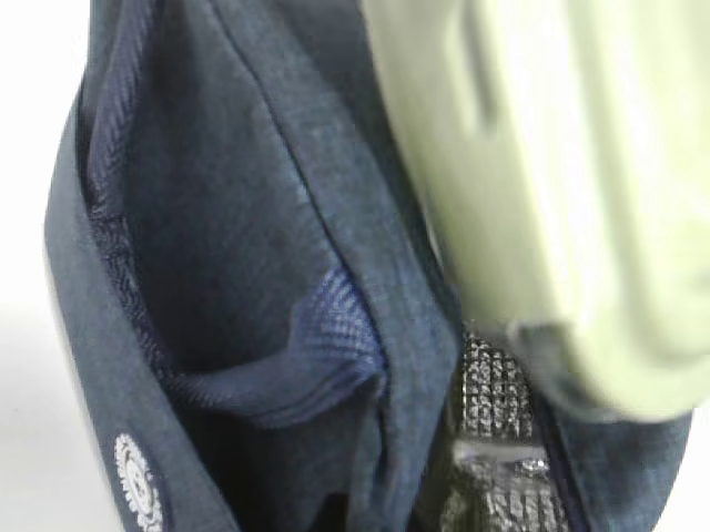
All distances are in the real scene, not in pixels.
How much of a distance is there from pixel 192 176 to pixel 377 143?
5.7 centimetres

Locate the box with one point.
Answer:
[554,167]

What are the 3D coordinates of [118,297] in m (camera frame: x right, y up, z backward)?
(-0.074, -0.015, -0.172)

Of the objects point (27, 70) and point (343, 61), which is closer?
point (343, 61)

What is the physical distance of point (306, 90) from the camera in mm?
114

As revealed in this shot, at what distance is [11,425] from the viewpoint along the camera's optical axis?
231 mm

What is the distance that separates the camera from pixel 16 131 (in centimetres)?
30.6

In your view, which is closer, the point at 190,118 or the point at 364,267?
the point at 364,267

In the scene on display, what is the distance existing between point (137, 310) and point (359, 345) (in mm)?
98

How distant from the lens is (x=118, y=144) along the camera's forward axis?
0.531 ft

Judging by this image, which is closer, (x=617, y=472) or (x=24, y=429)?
(x=617, y=472)

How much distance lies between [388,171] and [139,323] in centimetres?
10.1

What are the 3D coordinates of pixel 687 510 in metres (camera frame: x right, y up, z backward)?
(0.185, -0.146, -0.305)

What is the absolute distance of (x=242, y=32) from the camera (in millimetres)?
119

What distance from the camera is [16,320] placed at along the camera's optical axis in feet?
0.83

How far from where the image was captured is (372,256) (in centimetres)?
10.4

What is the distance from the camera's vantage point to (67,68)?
1.117 ft
